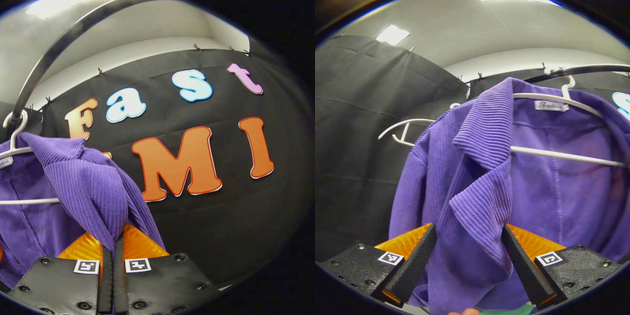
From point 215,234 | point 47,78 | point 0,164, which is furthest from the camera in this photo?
point 47,78

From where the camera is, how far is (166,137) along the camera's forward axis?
2.237ft

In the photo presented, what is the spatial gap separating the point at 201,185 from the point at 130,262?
608 millimetres

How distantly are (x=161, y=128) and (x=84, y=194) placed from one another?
62.8 centimetres

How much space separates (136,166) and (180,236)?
47.5 cm

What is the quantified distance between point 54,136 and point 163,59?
107.7 centimetres

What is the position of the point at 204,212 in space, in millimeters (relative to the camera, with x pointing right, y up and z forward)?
(250, -286, 613)

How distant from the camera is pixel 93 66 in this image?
135.2 centimetres

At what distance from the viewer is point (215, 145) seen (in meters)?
0.625

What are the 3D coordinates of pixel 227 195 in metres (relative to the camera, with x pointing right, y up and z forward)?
(0.350, -0.193, 0.597)

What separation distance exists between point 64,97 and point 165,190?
118.0 cm

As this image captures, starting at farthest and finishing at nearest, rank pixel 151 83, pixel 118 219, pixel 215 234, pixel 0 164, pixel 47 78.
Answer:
1. pixel 47 78
2. pixel 151 83
3. pixel 215 234
4. pixel 0 164
5. pixel 118 219

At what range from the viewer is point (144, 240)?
10.0 centimetres

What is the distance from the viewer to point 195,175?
0.635 metres

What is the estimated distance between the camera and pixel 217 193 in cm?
61.0

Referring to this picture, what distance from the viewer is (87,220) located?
0.095 metres

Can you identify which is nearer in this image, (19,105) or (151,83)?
(19,105)

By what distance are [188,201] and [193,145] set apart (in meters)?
0.291

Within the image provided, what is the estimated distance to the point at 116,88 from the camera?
0.809m

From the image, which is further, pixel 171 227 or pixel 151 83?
pixel 151 83

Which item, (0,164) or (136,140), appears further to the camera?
(136,140)

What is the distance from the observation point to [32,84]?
10.3 centimetres

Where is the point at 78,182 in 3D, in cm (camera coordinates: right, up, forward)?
(-7.0, -2.6, 10.9)
